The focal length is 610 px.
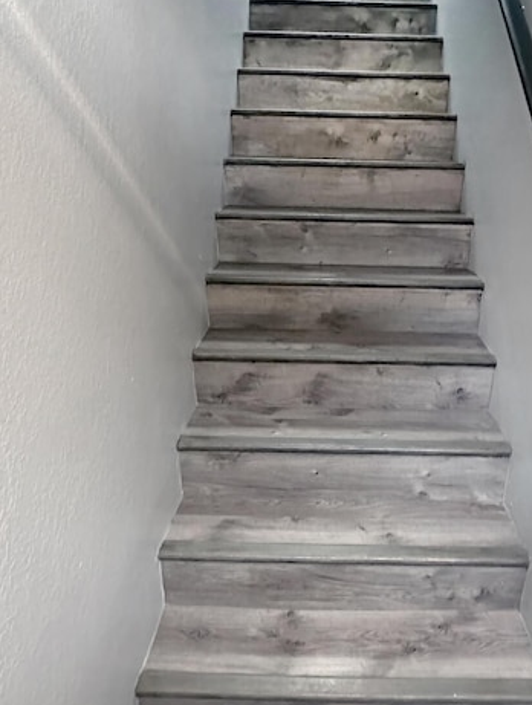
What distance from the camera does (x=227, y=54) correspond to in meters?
2.05

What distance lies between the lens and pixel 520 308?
1.40m

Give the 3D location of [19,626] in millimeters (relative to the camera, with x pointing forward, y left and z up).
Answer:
(762, 293, -323)

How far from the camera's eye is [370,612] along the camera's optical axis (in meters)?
1.38

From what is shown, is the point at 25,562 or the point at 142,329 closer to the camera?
the point at 25,562

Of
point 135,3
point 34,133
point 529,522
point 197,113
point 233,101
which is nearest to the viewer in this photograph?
point 34,133

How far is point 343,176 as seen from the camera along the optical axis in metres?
2.03

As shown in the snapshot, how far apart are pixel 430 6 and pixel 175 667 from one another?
2568 millimetres

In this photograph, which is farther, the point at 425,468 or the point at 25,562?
the point at 425,468

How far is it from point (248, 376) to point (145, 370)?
0.48 m

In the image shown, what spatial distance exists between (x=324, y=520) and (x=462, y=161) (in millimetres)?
1309

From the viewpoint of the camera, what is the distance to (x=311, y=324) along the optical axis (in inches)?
70.8

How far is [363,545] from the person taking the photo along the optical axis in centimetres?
139

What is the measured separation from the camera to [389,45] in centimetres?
237

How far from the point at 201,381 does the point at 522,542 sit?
867 mm

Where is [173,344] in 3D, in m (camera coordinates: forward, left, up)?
(1.43, 0.21, 0.02)

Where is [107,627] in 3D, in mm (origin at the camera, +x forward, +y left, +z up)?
(1069, 264, -458)

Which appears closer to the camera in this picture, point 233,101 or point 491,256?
point 491,256

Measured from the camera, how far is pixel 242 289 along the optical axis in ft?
5.89

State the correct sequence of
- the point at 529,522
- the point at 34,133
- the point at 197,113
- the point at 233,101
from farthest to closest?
1. the point at 233,101
2. the point at 197,113
3. the point at 529,522
4. the point at 34,133

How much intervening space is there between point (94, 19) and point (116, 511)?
795mm

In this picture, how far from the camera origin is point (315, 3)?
2.53m

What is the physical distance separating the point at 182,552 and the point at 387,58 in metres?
2.02
